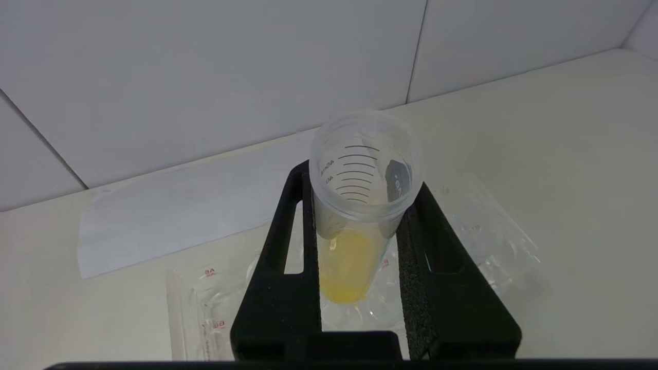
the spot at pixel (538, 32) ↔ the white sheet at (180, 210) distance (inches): 20
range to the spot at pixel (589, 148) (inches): 16
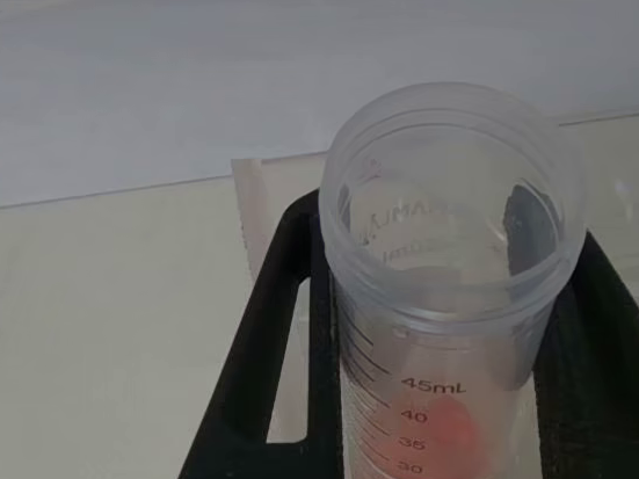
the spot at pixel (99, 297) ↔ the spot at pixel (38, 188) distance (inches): 2
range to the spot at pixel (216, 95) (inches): 11
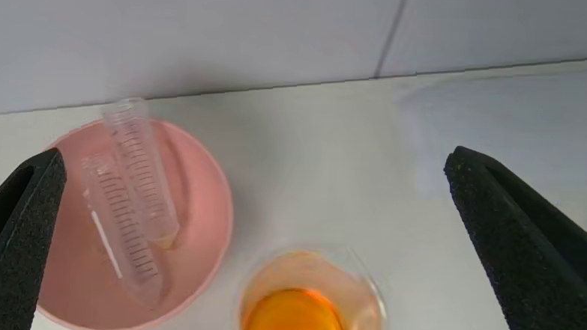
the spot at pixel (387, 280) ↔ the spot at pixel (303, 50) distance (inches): 8
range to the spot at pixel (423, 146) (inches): 17
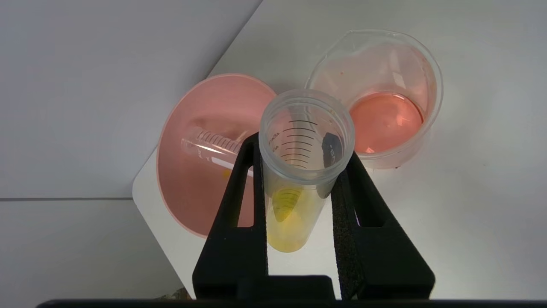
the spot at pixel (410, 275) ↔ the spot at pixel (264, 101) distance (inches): 8
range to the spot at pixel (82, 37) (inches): 9
